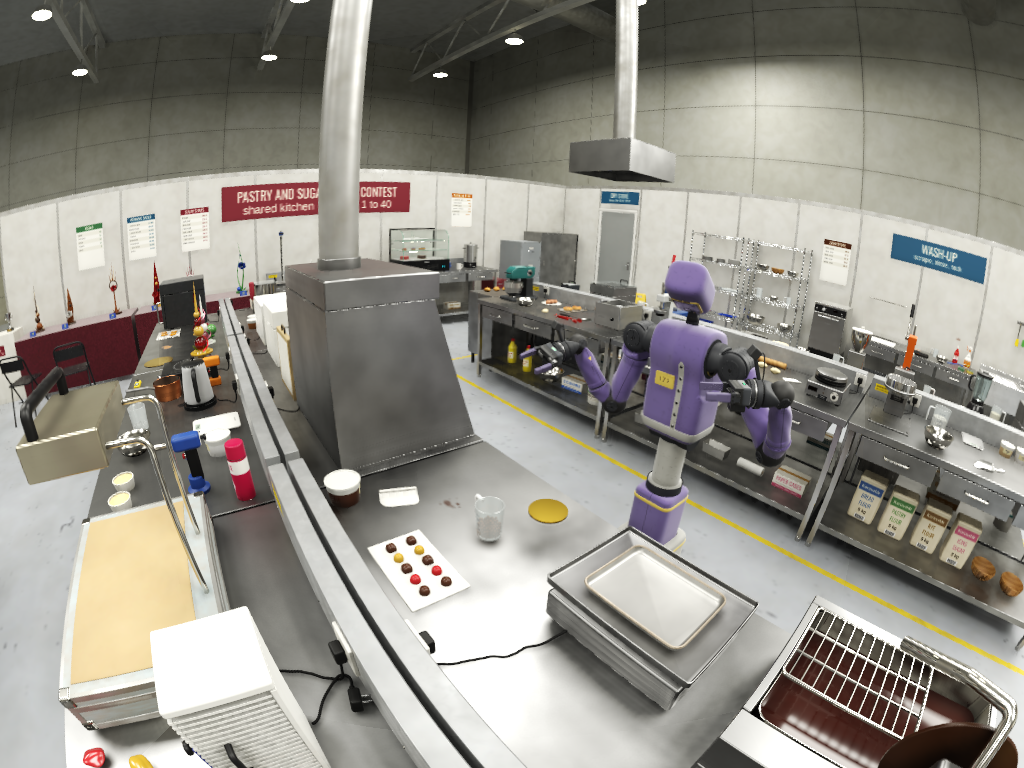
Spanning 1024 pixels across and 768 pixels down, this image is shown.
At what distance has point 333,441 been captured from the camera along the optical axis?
1.422 m

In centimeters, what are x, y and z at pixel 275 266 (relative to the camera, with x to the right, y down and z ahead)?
(-344.5, -171.1, 578.6)

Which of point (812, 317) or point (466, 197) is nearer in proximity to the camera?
point (812, 317)

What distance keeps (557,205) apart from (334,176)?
26.448ft

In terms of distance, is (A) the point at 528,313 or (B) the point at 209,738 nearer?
(B) the point at 209,738

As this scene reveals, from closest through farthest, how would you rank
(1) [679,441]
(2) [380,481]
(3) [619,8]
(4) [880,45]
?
(1) [679,441] < (2) [380,481] < (3) [619,8] < (4) [880,45]

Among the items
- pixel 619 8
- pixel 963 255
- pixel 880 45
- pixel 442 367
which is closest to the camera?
pixel 442 367

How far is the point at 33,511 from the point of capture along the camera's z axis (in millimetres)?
1835

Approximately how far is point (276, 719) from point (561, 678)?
55.2cm

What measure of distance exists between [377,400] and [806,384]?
2397 mm

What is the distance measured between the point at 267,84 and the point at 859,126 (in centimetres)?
1746.6

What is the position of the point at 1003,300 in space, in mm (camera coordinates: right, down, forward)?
(6035, -1025, 3057)

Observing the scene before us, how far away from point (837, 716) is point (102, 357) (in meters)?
6.707

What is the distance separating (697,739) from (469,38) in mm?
18765

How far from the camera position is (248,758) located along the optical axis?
0.395 meters

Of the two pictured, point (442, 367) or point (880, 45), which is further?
point (880, 45)

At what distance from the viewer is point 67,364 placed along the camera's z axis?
143.42 inches

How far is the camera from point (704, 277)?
1014mm

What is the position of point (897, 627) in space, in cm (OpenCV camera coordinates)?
(207.2, 130.9, 152.9)

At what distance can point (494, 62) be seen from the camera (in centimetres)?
1504.3

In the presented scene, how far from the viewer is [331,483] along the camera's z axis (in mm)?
1241

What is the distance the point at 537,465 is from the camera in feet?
10.516

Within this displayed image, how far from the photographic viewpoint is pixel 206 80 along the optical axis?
10.201 m
